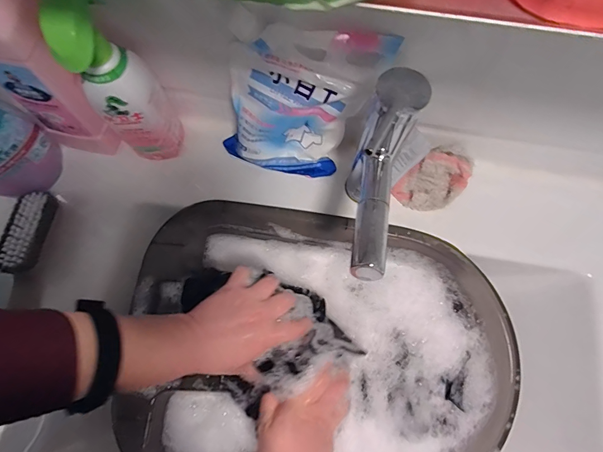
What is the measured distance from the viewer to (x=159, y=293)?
1.483 feet

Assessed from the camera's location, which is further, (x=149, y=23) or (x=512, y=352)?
(x=512, y=352)

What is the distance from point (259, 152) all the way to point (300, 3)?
0.30 metres

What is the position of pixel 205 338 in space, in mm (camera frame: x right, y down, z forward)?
(-97, 114, 368)

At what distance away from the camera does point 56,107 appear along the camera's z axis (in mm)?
398

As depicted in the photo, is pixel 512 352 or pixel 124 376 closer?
pixel 124 376

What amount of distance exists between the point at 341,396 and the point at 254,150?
0.31 m

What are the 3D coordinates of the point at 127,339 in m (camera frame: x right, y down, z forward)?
(-0.152, 0.099, 0.316)

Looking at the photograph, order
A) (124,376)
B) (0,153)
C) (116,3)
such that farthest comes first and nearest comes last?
(0,153) → (116,3) → (124,376)

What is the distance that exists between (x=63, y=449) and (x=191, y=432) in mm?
135

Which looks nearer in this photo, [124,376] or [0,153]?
[124,376]

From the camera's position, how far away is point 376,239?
1.032ft

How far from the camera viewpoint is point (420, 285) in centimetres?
49.6

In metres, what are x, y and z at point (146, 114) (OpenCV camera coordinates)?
(-0.171, -0.123, 0.401)

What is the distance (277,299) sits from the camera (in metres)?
0.41

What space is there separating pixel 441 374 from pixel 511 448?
10.4cm

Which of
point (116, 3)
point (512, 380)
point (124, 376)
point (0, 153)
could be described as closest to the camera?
point (124, 376)

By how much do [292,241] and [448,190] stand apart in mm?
216

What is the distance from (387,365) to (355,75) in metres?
0.35

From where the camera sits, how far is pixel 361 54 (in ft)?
1.15

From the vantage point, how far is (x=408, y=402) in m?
0.45

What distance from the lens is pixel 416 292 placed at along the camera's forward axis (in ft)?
1.63

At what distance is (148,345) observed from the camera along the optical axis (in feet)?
1.07
